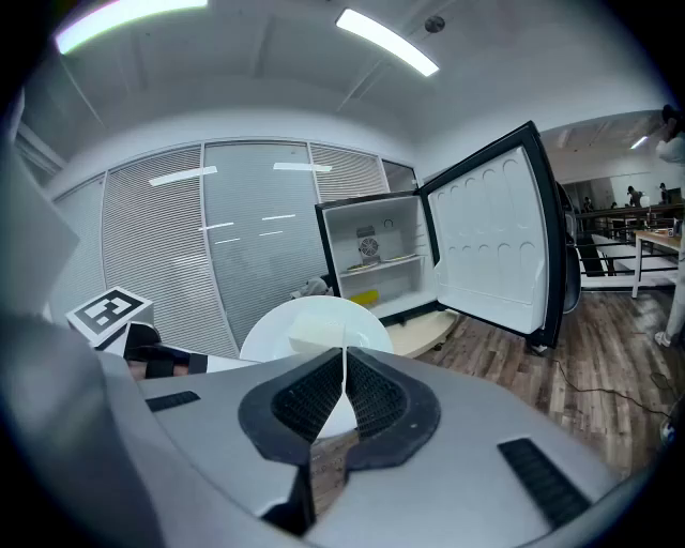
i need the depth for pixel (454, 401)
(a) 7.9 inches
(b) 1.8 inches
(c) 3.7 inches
(b)
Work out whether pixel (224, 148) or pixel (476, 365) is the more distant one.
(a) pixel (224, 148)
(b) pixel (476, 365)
(a)
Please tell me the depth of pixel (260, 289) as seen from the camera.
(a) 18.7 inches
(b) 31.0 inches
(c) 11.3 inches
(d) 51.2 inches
(d)
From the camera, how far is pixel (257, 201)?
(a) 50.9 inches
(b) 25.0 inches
(a)
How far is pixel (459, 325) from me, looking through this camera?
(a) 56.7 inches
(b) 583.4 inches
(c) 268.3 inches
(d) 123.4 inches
(a)
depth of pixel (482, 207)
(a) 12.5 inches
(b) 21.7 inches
(a)
